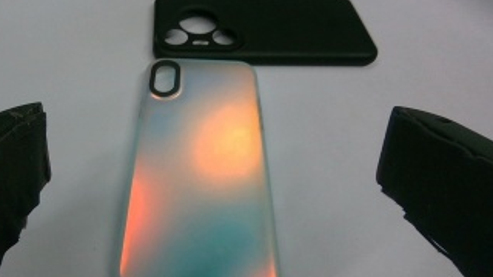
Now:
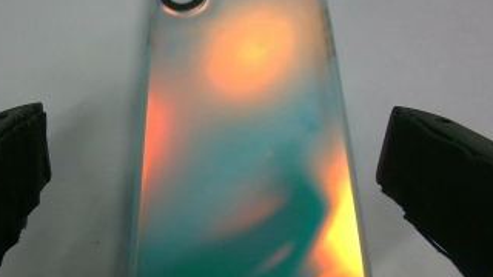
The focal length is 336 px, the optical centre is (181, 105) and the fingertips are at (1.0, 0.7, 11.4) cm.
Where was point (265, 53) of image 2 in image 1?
[219, 126]
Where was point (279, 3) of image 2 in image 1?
[229, 94]
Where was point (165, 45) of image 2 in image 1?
[151, 118]
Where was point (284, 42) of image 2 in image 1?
[231, 119]
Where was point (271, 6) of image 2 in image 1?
[224, 96]
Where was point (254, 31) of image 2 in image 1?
[212, 112]
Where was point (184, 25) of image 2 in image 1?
[164, 106]
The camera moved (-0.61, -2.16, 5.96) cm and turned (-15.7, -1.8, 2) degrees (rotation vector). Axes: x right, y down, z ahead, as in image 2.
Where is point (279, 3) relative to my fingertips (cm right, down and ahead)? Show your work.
In image 1: (229, 94)
Lens distortion: small
Without the rotation = (229, 94) rotated by (15.7, 1.8, -2) degrees = (240, -4)
Disparity in x = 240 - 279 = -39 px
Pixels from centre = 240 - 181 = 59 px
Depth = (focal length * move right - pixels from centre * move ahead) / disparity = (336 * (-0.61) - 59 * 5.96) / (-39) = (-204.96 - 351.64) / (-39) = -556.6 / (-39) = 14.3 cm
Right of the camera = (x - centre x) * depth / focal length = (279 - 181) * 14.3 / 336 = 4.2 cm
Down from the camera = (y - centre y) * depth / focal length = (3 - 105) * 14.3 / 336 = -4.3 cm
From the fingertips = (right, down, depth) - fingertips = (4.2, -4.3, 14.3) - (1.0, 0.7, 11.4) = (3.2, -5.0, 2.9) cm
Would closing now pinch that exact spot? no
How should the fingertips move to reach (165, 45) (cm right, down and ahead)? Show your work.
In image 1: (151, 118)
Lens distortion: small
Without the rotation = (151, 118) rotated by (15.7, 1.8, -2) degrees = (160, 25)
Disparity in y = 25 - 45 = -20 px
Pixels from centre = 25 - 105 = -80 px
Depth = (focal length * move down - pixels from centre * move ahead) / disparity = (336 * (-2.16) - (-80) * 5.96) / (-20) = (-725.76 - (-476.8)) / (-20) = -248.96 / (-20) = 12.4 cm
Right of the camera = (x - centre x) * depth / focal length = (165 - 181) * 12.4 / 336 = -0.6 cm
Down from the camera = (y - centre y) * depth / focal length = (45 - 105) * 12.4 / 336 = -2.2 cm
From the fingertips = (right, down, depth) - fingertips = (-0.6, -2.2, 12.4) - (1.0, 0.7, 11.4) = (-1.6, -2.9, 1.0) cm
Would closing now pinch that exact spot? no
